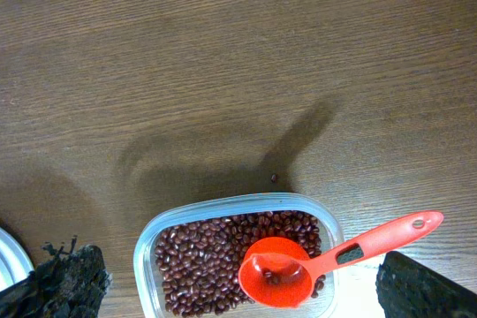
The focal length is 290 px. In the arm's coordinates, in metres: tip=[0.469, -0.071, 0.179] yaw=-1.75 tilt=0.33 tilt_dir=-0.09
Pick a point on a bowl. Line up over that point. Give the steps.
Bowl: at (253, 203)
Spot straight below the gripper: (252, 174)
Offset right in the picture: about 0.001 m
Offset up in the picture: about -0.010 m
Picture right, in the arm's axes = (cos(yaw), sin(yaw)) = (cos(-1.75), sin(-1.75)) = (-0.178, -0.984)
Picture up, in the arm's axes = (-sin(yaw), cos(yaw)) = (0.984, -0.178)
Move = offset right * picture right + offset up * picture up = 0.001 * (-0.178, -0.984) + (-0.010) * (0.984, -0.178) = (-0.010, 0.001) m
New position = tip + move = (0.469, -0.071) + (-0.010, 0.001) = (0.459, -0.070) m
Length of the move = sqrt((-0.010)^2 + 0.001^2) = 0.010 m
Lined up before the move (within 0.02 m)? 0.010 < 0.02, so yes
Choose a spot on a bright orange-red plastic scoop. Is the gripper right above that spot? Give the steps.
Bright orange-red plastic scoop: at (275, 255)
Spot straight below the gripper: (252, 174)
Offset right in the picture: about 0.019 m
Offset up in the picture: about -0.061 m
Picture right, in the arm's axes = (cos(yaw), sin(yaw)) = (cos(-1.75), sin(-1.75)) = (-0.178, -0.984)
Picture up, in the arm's axes = (-sin(yaw), cos(yaw)) = (0.984, -0.178)
Move = offset right * picture right + offset up * picture up = 0.019 * (-0.178, -0.984) + (-0.061) * (0.984, -0.178) = (-0.063, -0.008) m
New position = tip + move = (0.469, -0.071) + (-0.063, -0.008) = (0.406, -0.079) m
Length of the move = sqrt((-0.063)^2 + (-0.008)^2) = 0.064 m
Lined up (within 0.02 m)? 0.064 >= 0.02, so no
